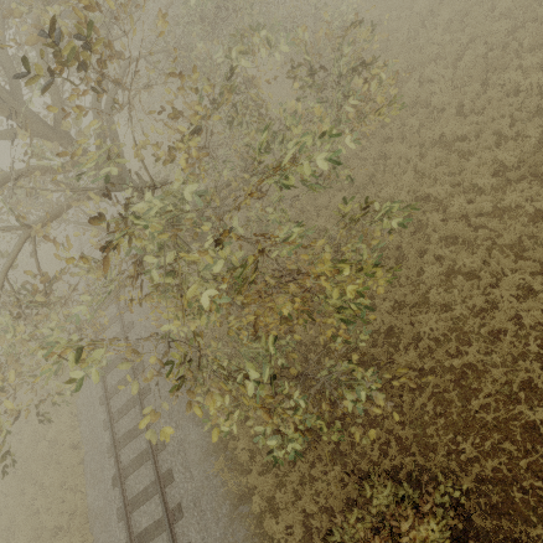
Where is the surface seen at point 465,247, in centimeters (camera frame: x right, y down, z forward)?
(531, -70, 1135)

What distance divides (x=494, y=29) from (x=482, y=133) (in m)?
3.97

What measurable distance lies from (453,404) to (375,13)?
15.6m

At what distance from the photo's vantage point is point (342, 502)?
10336 mm

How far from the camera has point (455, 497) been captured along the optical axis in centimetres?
929

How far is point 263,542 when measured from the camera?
35.4 feet

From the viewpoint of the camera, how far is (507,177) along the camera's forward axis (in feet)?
38.1

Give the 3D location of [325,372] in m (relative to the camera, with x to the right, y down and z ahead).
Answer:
(1.23, 2.36, 9.59)

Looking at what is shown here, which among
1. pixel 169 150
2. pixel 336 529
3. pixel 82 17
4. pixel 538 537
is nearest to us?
pixel 82 17

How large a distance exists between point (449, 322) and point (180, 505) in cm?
921

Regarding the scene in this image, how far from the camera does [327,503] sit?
1034 cm

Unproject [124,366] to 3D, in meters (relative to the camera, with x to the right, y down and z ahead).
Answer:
(-1.87, 1.18, 4.93)

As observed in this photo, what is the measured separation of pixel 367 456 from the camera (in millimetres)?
10374

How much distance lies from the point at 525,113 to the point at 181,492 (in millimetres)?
15070

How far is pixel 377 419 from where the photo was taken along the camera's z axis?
10792 millimetres

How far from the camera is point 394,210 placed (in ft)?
22.8

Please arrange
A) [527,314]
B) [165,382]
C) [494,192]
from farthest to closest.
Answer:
[165,382]
[494,192]
[527,314]

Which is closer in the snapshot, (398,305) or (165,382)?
(398,305)

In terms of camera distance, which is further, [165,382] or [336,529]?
[165,382]

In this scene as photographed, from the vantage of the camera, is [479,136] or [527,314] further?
[479,136]

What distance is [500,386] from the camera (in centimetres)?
977

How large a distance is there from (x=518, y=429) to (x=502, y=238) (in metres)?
4.66

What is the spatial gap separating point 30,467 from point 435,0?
25014 mm
